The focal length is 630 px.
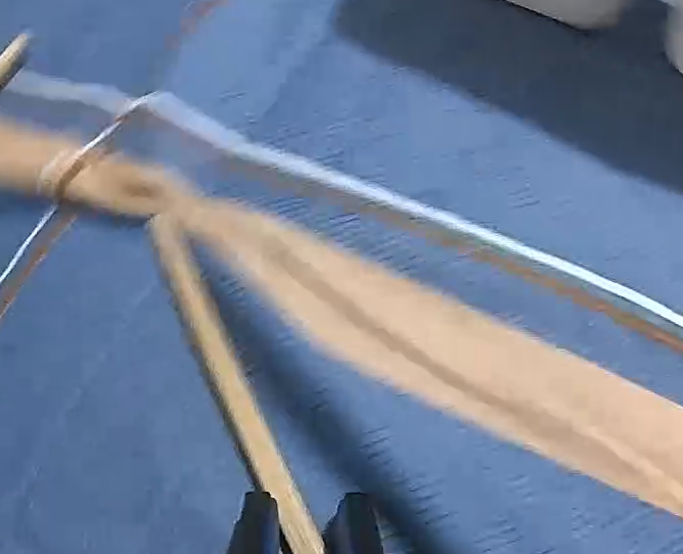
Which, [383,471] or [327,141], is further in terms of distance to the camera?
[327,141]

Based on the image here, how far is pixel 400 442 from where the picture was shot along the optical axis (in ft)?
0.422

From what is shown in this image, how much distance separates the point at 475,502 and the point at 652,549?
41mm

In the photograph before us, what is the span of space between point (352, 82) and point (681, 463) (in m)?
0.134

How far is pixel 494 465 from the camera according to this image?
0.408 ft

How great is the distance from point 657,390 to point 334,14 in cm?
14.8

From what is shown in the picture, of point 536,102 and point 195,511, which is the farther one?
point 536,102

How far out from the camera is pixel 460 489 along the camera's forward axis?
123 mm

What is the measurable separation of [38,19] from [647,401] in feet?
0.809

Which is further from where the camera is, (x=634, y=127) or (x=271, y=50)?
(x=271, y=50)

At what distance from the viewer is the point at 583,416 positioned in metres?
0.127

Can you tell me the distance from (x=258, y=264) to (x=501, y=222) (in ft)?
0.199

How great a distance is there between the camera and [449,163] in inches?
6.35

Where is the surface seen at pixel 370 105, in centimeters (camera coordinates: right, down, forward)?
(0.9, -4.8, 17.3)

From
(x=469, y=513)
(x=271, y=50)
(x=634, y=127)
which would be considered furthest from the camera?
(x=271, y=50)

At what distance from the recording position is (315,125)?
172 mm

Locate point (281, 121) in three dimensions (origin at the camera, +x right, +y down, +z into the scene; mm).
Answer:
(-16, -44, 174)

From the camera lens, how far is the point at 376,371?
0.449 ft

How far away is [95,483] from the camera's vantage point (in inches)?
5.12

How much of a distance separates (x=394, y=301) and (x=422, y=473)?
0.132 ft

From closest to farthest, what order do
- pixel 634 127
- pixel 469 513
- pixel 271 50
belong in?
pixel 469 513
pixel 634 127
pixel 271 50

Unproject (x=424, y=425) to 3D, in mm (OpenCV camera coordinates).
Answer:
(18, 31, 130)

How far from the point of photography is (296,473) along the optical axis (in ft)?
0.418
